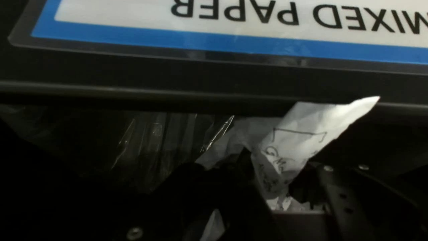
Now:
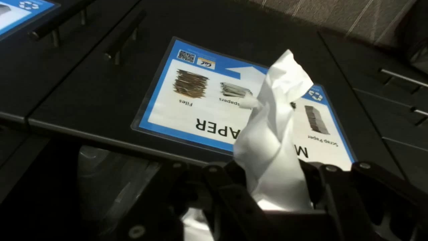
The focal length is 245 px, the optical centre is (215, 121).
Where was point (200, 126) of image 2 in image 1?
[182, 8]
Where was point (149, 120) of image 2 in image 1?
[58, 17]
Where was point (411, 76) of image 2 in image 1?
out of view
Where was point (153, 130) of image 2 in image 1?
[70, 37]
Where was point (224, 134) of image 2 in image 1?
[240, 17]
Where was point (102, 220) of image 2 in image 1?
[111, 168]
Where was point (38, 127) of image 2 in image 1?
out of view
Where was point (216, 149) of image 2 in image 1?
[225, 56]
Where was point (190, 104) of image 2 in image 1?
out of view
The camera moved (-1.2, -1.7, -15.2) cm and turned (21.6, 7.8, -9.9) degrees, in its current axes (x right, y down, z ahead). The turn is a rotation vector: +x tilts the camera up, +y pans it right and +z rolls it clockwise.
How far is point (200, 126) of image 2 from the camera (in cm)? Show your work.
Match in image 1: (182, 8)
Lens distortion: small
Corrected for the turn = (182, 8) rotated by (-21.6, -7.8, 9.9) degrees = (163, 100)
Parallax in x = 163 − 200 = -37 px
Pixels from centre = 163 − 215 = -52 px
Depth = (focal length × move right − pixels from centre × move ahead) / parallax = (245 × (-1.2) − (-52) × (-15.2)) / (-37) = (-294 − 790.4) / (-37) = -1084.4 / (-37) = 29.3 cm
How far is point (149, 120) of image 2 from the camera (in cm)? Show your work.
Match in image 1: (58, 17)
Lens distortion: small
Corrected for the turn = (58, 17) rotated by (-21.6, -7.8, 9.9) degrees = (39, 83)
Parallax in x = 39 − 149 = -110 px
Pixels from centre = 39 − 215 = -176 px
Depth = (focal length × move right − pixels from centre × move ahead) / parallax = (245 × (-1.2) − (-176) × (-15.2)) / (-110) = (-294 − 2675.2) / (-110) = -2969.2 / (-110) = 27.0 cm
